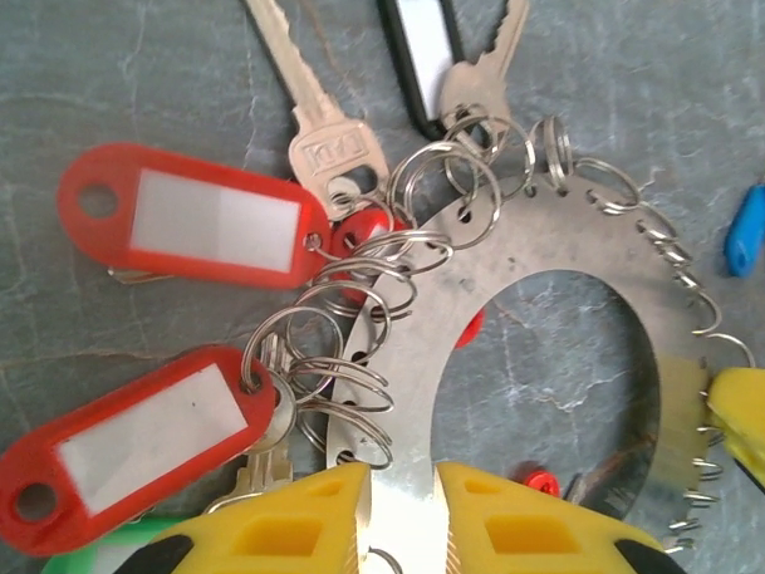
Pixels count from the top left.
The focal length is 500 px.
A shout from the camera bounces off each object. Which of the red-tagged key at <98, 465> or the blue key at <749, 231> sends its echo back slower?
Answer:
the blue key
Between the claim that the red-tagged key at <98, 465> is further left than the blue key at <749, 231> and the claim that the blue key at <749, 231> is further left than the red-tagged key at <98, 465>, which is correct, the first claim or the second claim?
Answer:
the first claim
If someone blew on the red-tagged key at <98, 465> from the side facing the middle of the photo, which way would it drift in the image, left or right?
Answer:
left
Cutting a taut straight cable from the camera to each object, which object, the blue key at <749, 231> or the red-tagged key at <98, 465>, gets the longer cable?
Answer:
the blue key
Assuming x increases rightward, does the blue key at <749, 231> have a larger x-coordinate than the image's centre pixel?
Answer:
yes
